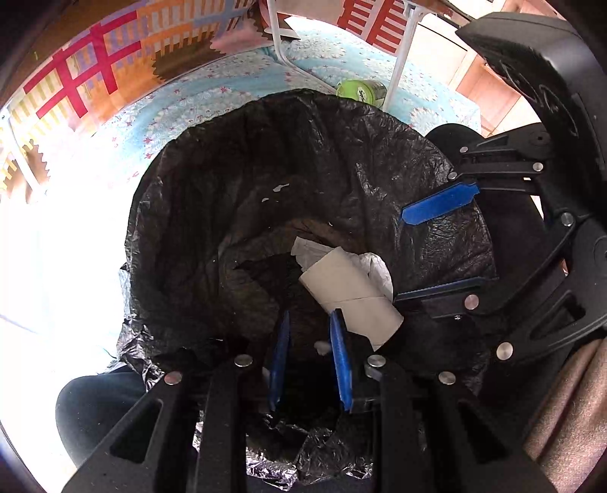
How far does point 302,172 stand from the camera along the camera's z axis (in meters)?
0.186

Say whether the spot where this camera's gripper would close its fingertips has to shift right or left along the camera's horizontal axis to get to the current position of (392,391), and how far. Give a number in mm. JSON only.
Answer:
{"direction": "right", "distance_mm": 25}

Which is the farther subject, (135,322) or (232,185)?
(232,185)

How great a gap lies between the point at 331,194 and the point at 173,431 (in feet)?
0.665

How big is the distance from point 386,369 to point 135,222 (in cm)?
12.4

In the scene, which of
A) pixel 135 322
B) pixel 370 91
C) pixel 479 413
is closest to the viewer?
pixel 479 413

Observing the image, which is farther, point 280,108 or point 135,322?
point 280,108

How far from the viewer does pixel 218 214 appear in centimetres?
15.5

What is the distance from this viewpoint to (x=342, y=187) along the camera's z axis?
7.67 inches

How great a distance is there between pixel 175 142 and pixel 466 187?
0.592ft

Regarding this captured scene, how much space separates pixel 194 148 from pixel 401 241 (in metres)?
0.178

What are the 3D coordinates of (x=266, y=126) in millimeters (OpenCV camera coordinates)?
(-29, -88, 135)

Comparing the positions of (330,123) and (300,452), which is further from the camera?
(330,123)

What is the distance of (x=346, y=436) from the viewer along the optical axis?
0.277 ft

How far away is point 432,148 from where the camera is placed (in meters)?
0.139

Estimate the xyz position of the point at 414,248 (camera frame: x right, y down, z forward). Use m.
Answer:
(0.091, -0.009, 0.189)

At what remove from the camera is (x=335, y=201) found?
0.691 feet

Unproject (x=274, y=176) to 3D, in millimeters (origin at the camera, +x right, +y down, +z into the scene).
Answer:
(-29, -69, 185)

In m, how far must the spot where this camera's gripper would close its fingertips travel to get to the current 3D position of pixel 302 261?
0.107

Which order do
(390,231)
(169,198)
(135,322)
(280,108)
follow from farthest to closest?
(390,231), (280,108), (169,198), (135,322)

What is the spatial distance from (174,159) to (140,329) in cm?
8.4

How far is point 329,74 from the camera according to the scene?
0.401 meters

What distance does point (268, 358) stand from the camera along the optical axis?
0.259ft

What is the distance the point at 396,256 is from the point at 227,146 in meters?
0.170

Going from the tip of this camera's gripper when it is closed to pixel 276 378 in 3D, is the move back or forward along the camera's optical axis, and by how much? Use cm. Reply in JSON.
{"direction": "back", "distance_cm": 5.8}

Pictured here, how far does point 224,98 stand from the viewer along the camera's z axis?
0.316 meters

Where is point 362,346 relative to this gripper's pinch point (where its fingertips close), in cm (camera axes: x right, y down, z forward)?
(2.1, 0.0, -4.5)
